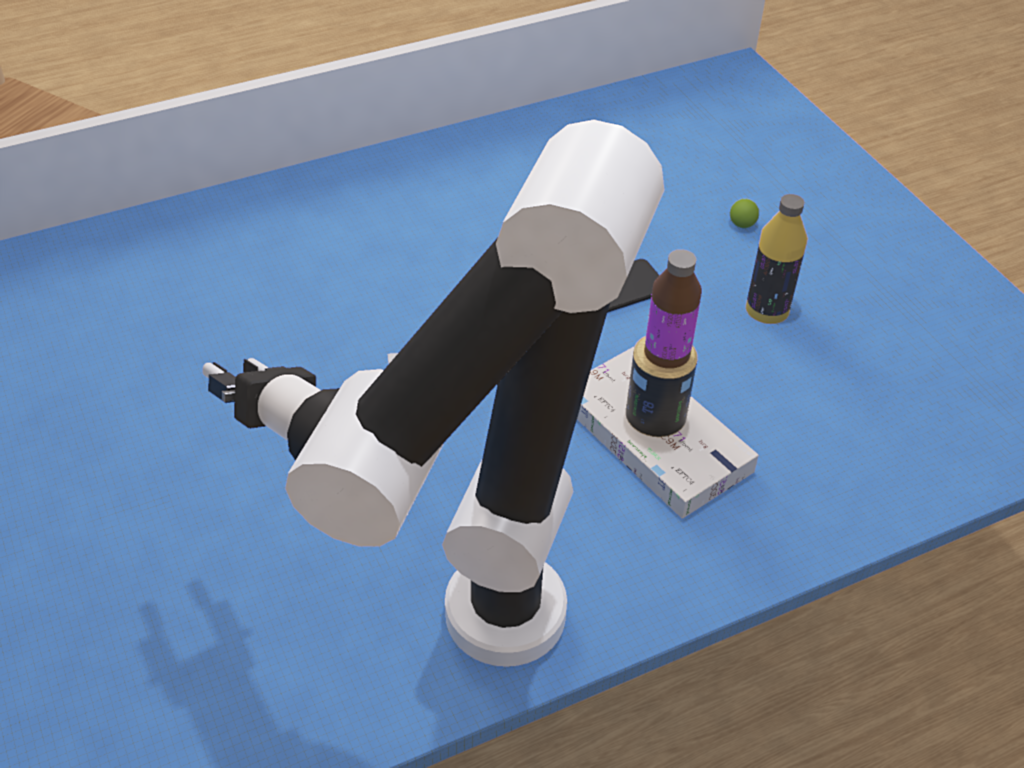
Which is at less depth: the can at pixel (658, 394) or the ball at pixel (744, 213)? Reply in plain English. Closer: the can
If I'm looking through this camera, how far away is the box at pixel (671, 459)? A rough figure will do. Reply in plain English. Depth: 148 centimeters.
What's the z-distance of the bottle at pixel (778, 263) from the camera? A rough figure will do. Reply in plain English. It's about 161 centimeters away.
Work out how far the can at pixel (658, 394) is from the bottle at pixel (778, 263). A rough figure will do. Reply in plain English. About 29 centimeters.
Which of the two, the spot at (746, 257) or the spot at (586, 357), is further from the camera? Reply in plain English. The spot at (746, 257), by depth.
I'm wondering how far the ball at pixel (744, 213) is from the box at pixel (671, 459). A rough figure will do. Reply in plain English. About 48 centimeters apart.
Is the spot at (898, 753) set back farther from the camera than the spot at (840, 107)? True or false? False
